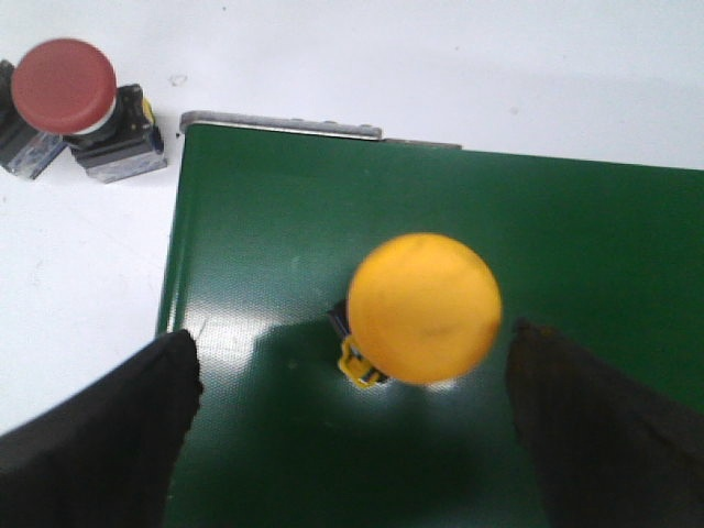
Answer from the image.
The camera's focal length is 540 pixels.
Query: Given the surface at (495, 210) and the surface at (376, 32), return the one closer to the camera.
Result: the surface at (495, 210)
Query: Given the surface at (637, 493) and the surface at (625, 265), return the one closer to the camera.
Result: the surface at (637, 493)
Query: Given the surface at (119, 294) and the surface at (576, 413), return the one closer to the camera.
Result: the surface at (576, 413)
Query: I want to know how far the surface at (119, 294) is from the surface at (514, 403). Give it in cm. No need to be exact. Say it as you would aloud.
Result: twenty-one centimetres
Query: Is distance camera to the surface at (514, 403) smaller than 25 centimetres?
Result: yes
